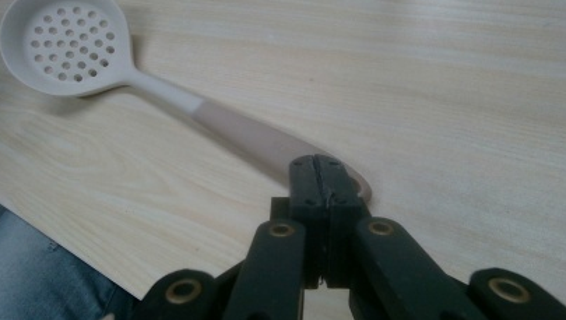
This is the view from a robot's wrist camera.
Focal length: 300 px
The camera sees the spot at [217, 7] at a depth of 268 mm.
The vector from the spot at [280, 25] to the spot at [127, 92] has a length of 142 mm.
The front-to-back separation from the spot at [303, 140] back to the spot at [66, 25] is 78 mm.
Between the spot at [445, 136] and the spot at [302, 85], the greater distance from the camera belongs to the spot at [302, 85].
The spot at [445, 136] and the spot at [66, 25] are 315 mm apart.
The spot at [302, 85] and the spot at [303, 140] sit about 42 mm from each other.
